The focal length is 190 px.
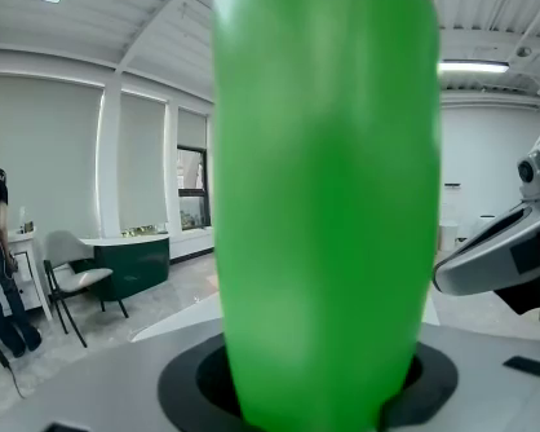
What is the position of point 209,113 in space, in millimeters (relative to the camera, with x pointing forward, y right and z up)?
(3390, -1152, 1893)

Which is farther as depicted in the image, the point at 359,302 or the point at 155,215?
the point at 155,215

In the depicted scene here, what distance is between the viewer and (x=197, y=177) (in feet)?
11.609

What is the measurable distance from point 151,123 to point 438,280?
3434 millimetres

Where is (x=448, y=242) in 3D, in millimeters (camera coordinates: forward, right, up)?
(2144, 2607, -395)

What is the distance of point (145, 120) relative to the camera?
8.236 feet

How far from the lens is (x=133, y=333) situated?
3.994ft

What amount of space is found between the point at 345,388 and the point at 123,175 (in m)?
3.103

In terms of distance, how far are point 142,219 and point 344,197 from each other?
3.151m

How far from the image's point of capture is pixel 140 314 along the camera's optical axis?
4.767ft

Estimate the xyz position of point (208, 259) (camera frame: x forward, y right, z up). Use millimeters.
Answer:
(2986, -959, -665)

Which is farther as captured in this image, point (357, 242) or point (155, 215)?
point (155, 215)

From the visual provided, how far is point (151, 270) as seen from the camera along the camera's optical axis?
2017 millimetres

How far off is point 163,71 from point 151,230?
2.277m

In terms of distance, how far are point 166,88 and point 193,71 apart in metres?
0.498

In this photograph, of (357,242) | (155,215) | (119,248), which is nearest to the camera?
(357,242)

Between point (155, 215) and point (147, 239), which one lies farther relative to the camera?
point (155, 215)

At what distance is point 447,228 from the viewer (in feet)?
6.964

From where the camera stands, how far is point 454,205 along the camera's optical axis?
247.7 cm

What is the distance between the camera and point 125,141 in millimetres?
2325

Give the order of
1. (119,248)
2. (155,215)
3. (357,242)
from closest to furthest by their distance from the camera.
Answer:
(357,242) < (119,248) < (155,215)

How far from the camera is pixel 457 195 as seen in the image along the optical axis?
2.421m

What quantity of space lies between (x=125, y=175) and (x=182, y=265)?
1.465 meters
